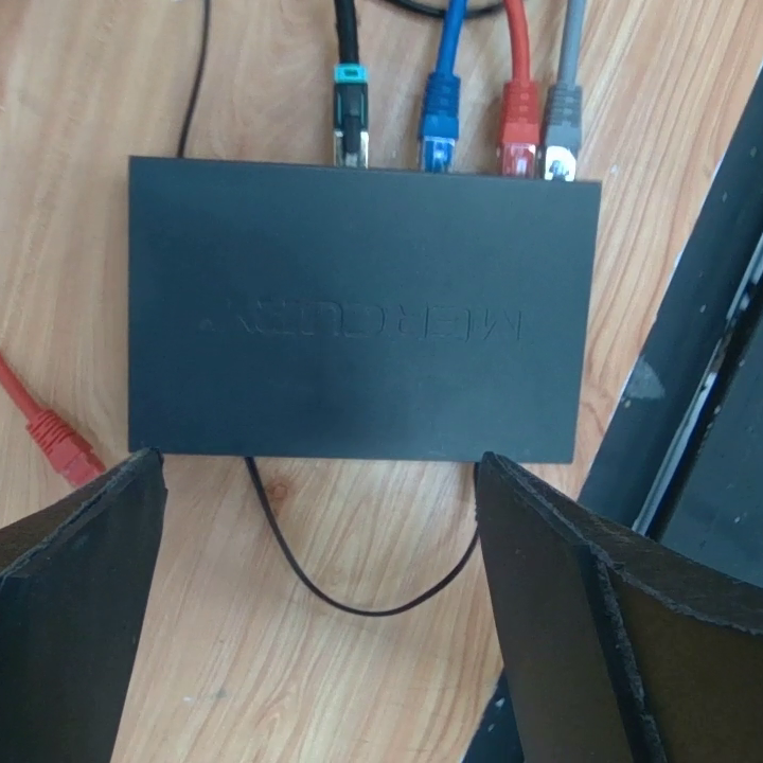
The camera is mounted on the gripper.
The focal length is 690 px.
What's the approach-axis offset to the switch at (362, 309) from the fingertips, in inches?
3.6 in
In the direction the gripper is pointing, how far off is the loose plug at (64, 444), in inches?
2.5 in
